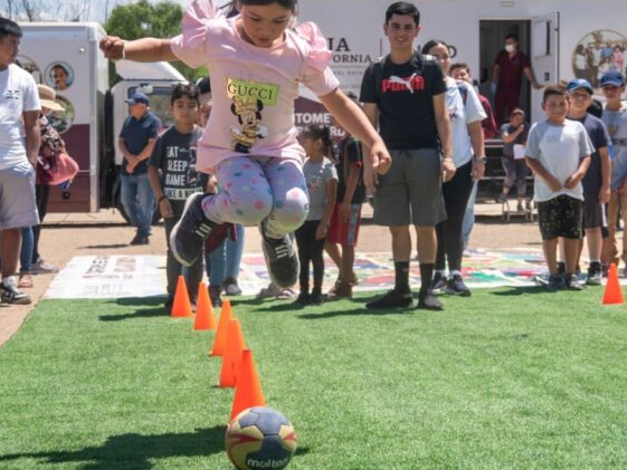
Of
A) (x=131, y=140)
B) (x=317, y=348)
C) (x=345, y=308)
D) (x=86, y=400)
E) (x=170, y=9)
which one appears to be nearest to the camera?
(x=86, y=400)

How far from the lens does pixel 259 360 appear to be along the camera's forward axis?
21.2 ft

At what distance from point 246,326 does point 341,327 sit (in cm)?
70

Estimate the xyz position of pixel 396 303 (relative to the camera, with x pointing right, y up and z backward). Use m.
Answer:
(0.66, -0.54, -8.81)

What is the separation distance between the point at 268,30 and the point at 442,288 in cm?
511

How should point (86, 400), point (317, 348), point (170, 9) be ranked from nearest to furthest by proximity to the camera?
1. point (86, 400)
2. point (317, 348)
3. point (170, 9)

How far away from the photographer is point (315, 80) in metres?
5.32

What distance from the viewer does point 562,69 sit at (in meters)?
19.5

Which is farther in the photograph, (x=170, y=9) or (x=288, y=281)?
(x=170, y=9)

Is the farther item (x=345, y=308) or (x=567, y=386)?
(x=345, y=308)

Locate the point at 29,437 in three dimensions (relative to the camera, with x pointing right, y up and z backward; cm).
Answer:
(-117, -84, -462)

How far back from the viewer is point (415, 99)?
8.65 m

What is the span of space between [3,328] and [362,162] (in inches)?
123

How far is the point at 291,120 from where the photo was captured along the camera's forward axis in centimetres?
552

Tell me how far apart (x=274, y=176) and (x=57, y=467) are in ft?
6.14

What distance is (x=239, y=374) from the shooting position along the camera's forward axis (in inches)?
179

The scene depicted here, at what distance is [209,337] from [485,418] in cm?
299

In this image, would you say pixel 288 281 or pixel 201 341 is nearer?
pixel 288 281

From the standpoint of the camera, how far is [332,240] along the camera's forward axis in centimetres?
974

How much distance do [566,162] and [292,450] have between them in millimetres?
6698

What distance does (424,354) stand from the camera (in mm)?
6448

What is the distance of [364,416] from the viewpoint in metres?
4.81

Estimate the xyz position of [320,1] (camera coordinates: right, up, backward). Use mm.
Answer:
(118, 4131, -19466)
